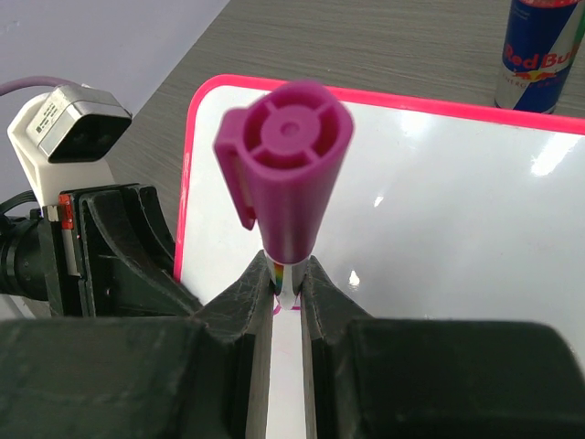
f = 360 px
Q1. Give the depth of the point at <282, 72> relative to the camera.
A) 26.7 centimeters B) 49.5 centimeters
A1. B

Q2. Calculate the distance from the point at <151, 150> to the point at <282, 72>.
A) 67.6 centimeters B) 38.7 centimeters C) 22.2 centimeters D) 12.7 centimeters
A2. C

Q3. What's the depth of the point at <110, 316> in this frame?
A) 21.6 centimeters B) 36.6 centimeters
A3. A

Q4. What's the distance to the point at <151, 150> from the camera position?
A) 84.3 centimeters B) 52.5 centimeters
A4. B

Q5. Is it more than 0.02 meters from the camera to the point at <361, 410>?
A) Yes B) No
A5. A

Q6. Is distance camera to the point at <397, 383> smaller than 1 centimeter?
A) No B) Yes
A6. A

